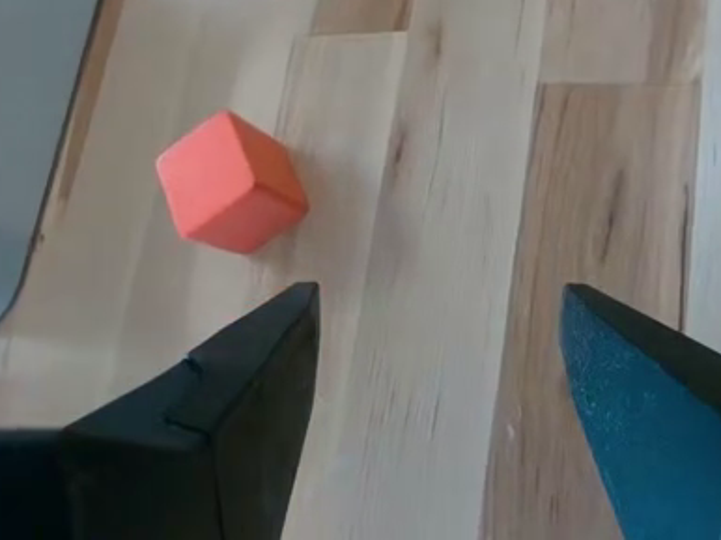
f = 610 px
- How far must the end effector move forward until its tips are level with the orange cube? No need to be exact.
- 7 cm
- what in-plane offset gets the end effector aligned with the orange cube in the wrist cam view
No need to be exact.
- 6 cm to the left and 1 cm up
